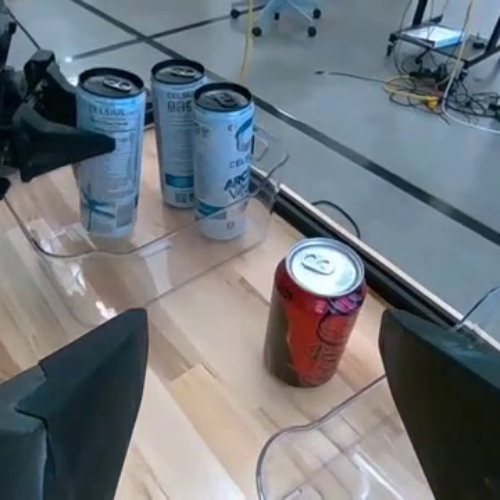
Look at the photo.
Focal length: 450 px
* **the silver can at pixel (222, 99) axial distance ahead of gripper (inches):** 13.1
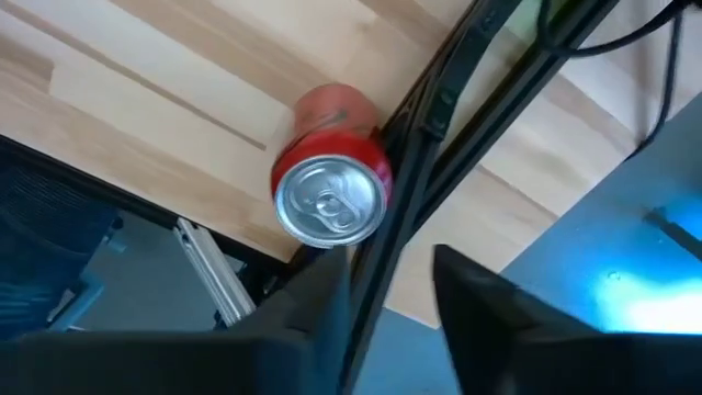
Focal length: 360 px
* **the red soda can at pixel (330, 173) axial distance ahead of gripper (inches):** 2.6
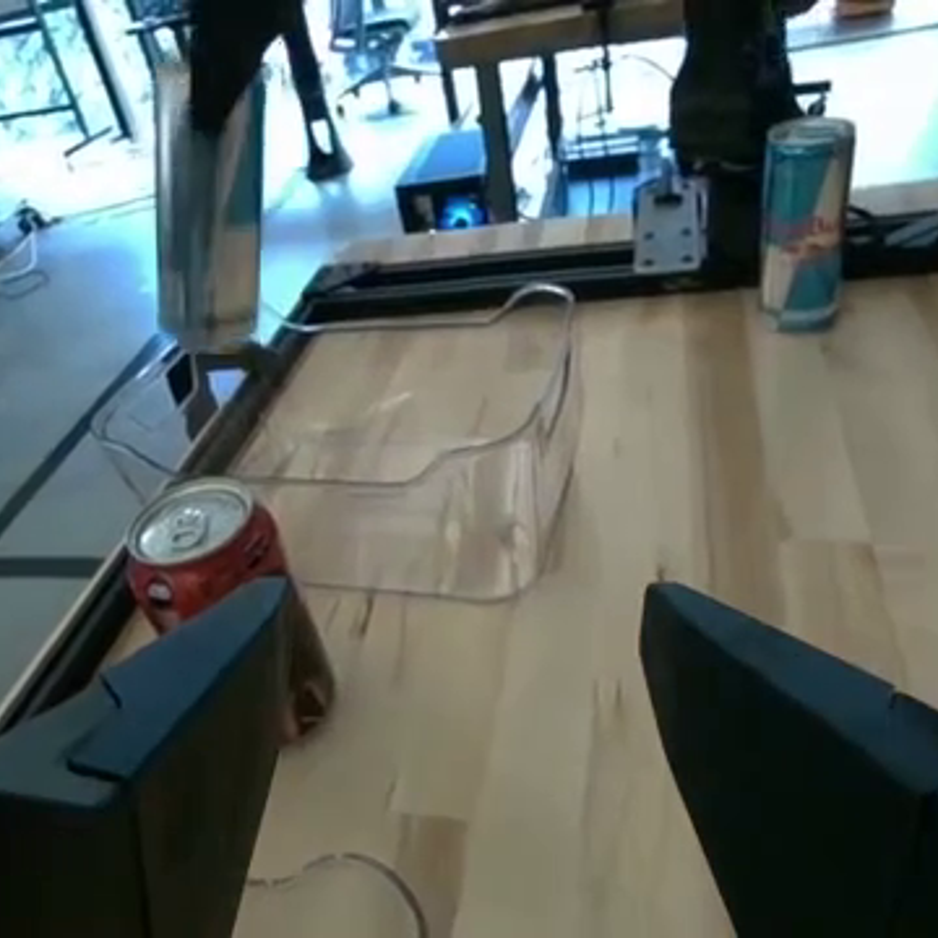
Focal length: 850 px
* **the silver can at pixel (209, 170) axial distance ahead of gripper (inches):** 12.2
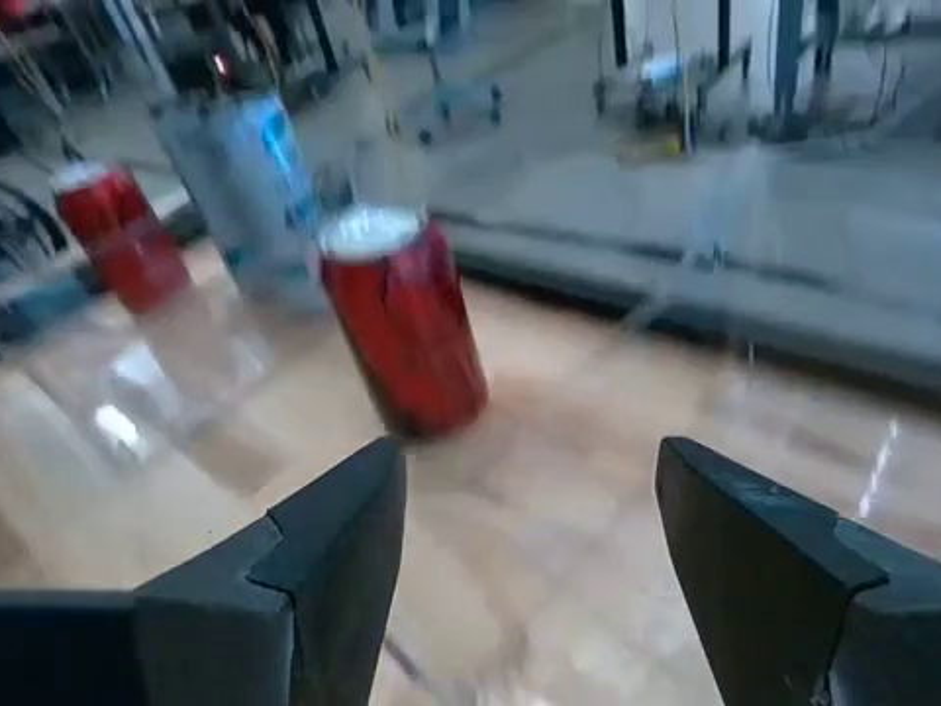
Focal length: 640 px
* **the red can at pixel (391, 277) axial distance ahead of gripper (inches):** 7.4
